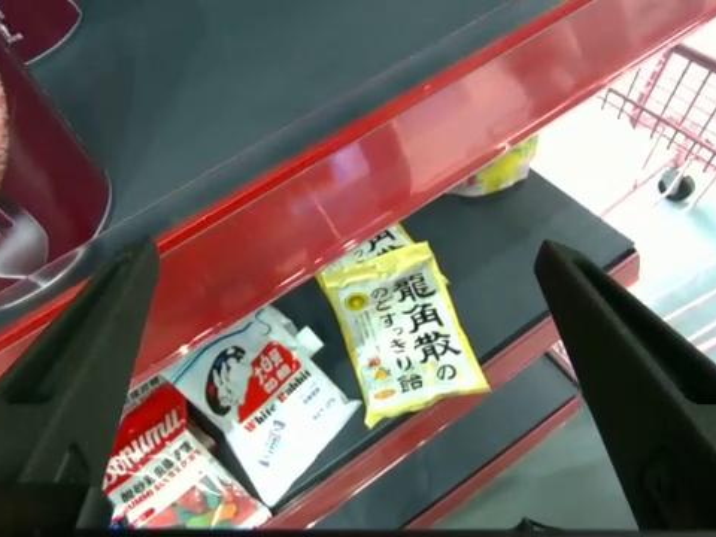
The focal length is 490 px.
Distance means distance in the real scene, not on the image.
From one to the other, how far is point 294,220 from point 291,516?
0.415 meters

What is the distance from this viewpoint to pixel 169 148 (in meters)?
0.157

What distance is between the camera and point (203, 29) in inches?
7.65

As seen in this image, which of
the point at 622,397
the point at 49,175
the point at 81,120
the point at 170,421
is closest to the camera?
the point at 622,397

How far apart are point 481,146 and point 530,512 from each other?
35.58 inches

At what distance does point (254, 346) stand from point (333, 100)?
0.396m

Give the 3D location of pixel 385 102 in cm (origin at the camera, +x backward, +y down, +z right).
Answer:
(-16.2, -5.4, 0.9)

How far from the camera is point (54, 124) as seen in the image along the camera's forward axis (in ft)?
0.421

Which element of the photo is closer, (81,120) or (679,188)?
(81,120)

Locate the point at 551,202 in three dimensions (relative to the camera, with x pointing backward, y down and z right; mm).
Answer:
(-641, -83, 242)

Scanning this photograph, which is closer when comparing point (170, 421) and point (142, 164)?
point (142, 164)

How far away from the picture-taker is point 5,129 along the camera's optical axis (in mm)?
110

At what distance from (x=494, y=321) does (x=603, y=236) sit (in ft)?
0.580

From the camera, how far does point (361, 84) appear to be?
0.527 ft

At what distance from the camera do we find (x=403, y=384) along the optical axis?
1.654ft

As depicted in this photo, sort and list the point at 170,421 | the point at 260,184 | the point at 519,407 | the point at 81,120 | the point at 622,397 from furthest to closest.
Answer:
the point at 519,407
the point at 170,421
the point at 81,120
the point at 260,184
the point at 622,397

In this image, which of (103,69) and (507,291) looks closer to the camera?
(103,69)

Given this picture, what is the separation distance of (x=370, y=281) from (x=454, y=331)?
112 mm

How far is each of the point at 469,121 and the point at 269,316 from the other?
0.394m

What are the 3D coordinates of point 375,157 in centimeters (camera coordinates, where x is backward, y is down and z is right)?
(-16.5, -3.7, 0.5)

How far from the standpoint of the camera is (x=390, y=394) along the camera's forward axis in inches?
19.67

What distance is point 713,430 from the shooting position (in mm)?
77

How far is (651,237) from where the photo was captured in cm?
119.2
